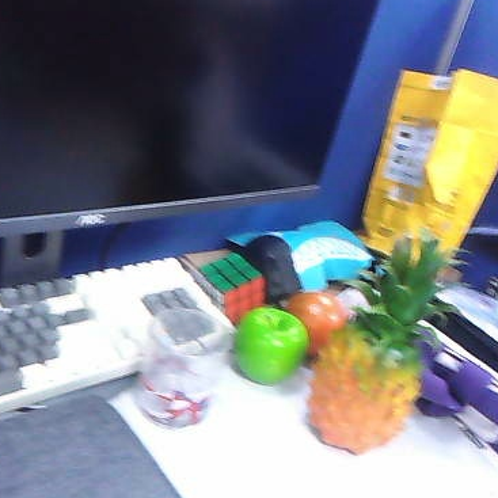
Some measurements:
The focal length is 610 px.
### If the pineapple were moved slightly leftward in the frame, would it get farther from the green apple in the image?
no

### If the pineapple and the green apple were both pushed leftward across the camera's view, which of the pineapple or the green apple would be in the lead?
the green apple

